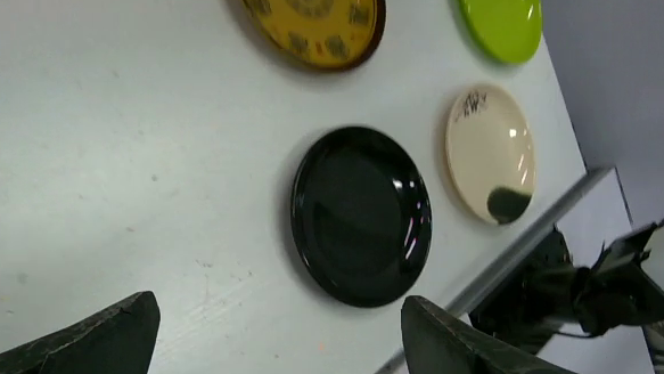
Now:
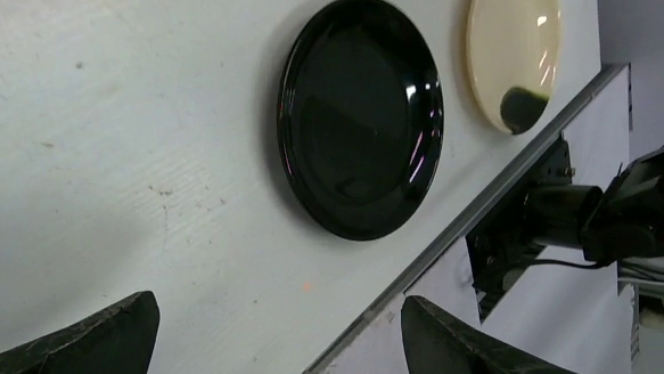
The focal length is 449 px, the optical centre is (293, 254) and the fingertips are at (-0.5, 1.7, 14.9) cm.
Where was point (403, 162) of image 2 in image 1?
[398, 243]
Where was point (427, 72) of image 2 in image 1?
[410, 172]
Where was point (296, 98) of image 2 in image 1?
[306, 200]
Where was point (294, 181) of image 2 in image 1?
[307, 261]
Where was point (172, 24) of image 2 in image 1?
[217, 151]
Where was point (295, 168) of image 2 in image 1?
[306, 249]
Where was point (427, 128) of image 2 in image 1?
[416, 215]
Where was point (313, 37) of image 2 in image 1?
[316, 155]
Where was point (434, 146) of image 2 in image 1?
[425, 230]
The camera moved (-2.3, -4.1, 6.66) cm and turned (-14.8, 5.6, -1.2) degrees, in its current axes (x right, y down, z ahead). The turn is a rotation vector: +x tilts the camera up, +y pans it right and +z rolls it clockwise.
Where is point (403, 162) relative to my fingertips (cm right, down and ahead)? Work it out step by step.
In image 1: (398, 243)
Lens distortion: small
Corrected for the turn = (398, 243) rotated by (14.8, -5.6, 1.2) degrees = (357, 127)
Shift in x = 357 - 403 = -46 px
Pixels from centre = 357 - 293 = 64 px
Depth = (focal length * move right - pixels from centre * move ahead) / shift = (449 * (-2.3) - 64 * 6.66) / (-46) = (-1032.7 - 426.24) / (-46) = -1458.94 / (-46) = 31.7 cm
Right of the camera = (x - centre x) * depth / focal length = (403 - 293) * 31.7 / 449 = 7.8 cm
Down from the camera = (y - centre y) * depth / focal length = (162 - 254) * 31.7 / 449 = -6.5 cm
Offset = (right, down, depth) - fingertips = (7.8, -6.5, 31.7) - (-0.5, 1.7, 14.9) = (8.3, -8.2, 16.8) cm
Between the fingers? no
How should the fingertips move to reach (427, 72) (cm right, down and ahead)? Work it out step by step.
In image 1: (410, 172)
Lens distortion: small
Corrected for the turn = (410, 172) rotated by (14.8, -5.6, 1.2) degrees = (375, 49)
Shift in x = 375 - 427 = -52 px
Pixels from centre = 375 - 293 = 82 px
Depth = (focal length * move right - pixels from centre * move ahead) / shift = (449 * (-2.3) - 82 * 6.66) / (-52) = (-1032.7 - 546.12) / (-52) = -1578.82 / (-52) = 30.4 cm
Right of the camera = (x - centre x) * depth / focal length = (427 - 293) * 30.4 / 449 = 9.1 cm
Down from the camera = (y - centre y) * depth / focal length = (72 - 254) * 30.4 / 449 = -12.3 cm
Offset = (right, down, depth) - fingertips = (9.1, -12.3, 30.4) - (-0.5, 1.7, 14.9) = (9.6, -14.0, 15.5) cm
Between the fingers? no
